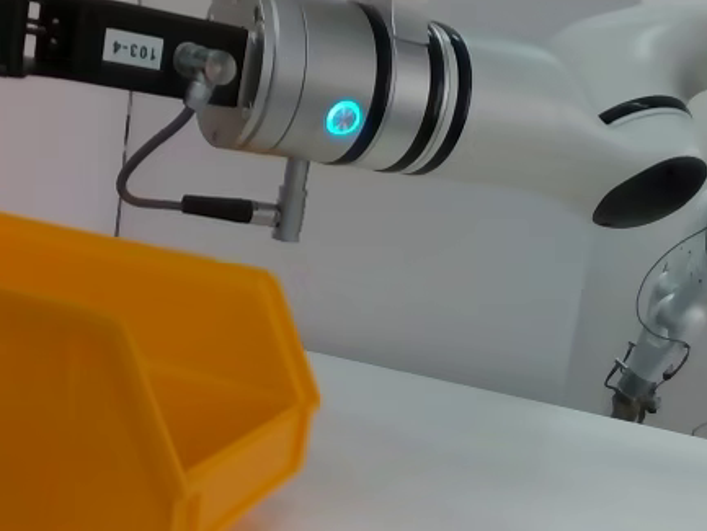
> Straight-line distance, the point at (x=203, y=339) to the point at (x=2, y=355), in inches? Answer in a sentence.
The distance of the point at (x=203, y=339) from the point at (x=2, y=355) is about 4.9 in.
> Depth estimate for the point at (x=547, y=121), please. In inches, please. Answer in a sentence.
The depth of the point at (x=547, y=121) is 16.6 in.
> From where the camera stands, is the point at (x=2, y=355) or the point at (x=477, y=476) closer? Answer in a sentence.
Of the point at (x=2, y=355) and the point at (x=477, y=476), the camera is closer to the point at (x=2, y=355).
> In terms of distance to the camera, which is greater: the point at (x=203, y=339) or the point at (x=680, y=275)? Answer in a sentence.
Between the point at (x=203, y=339) and the point at (x=680, y=275), the greater distance from the camera belongs to the point at (x=680, y=275).
> I'm checking: the point at (x=188, y=128) further than 70 in from the camera? True or false?
false
> Could you estimate how far the point at (x=105, y=128) is from the camera, in inches? Answer in a sentence.
Along the camera's viewing axis, the point at (x=105, y=128) is 32.8 in out.
> Give an estimate of the distance between the point at (x=188, y=128) and the point at (x=105, y=128). In inches, please. Answer in a sentence.
distance from the point at (x=188, y=128) to the point at (x=105, y=128) is roughly 2.7 in
